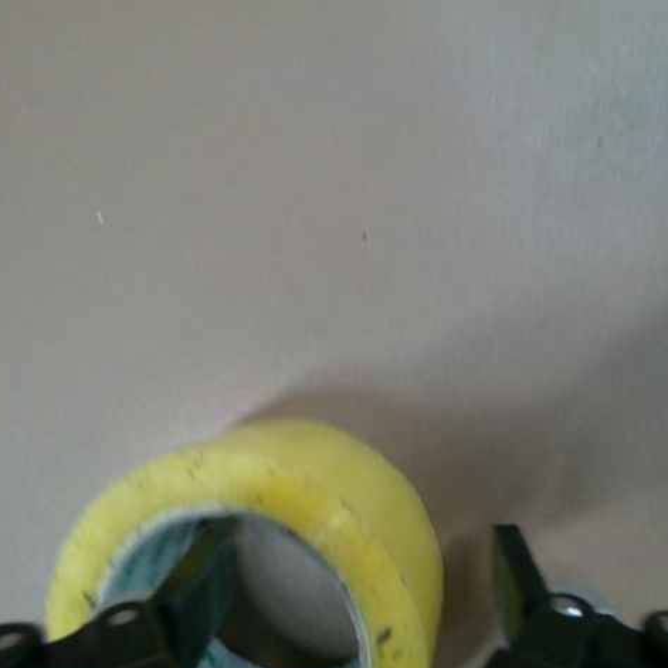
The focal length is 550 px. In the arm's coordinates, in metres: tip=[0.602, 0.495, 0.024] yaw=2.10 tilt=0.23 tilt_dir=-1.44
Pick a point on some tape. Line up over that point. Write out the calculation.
Tape: at (312, 484)
Going straight down, the gripper lands at: (362, 542)
Gap right in the image ≈ -0.006 m
Gap up in the image ≈ 0.023 m
Image right, in the arm's axes = (cos(yaw), sin(yaw)) = (cos(2.10), sin(2.10)) = (-0.505, 0.863)
Image up, in the arm's axes = (-sin(yaw), cos(yaw)) = (-0.863, -0.505)
Move = gap right * image right + gap up * image up = -0.006 * (-0.505, 0.863) + 0.023 * (-0.863, -0.505) = (-0.017, -0.017) m
Goal = tip + move = (0.602, 0.495) + (-0.017, -0.017) = (0.585, 0.478) m
Distance to move = sqrt((-0.017)^2 + (-0.017)^2) = 0.024 m
Lined up before moving (within 0.02 m)? 0.024 >= 0.02, so no
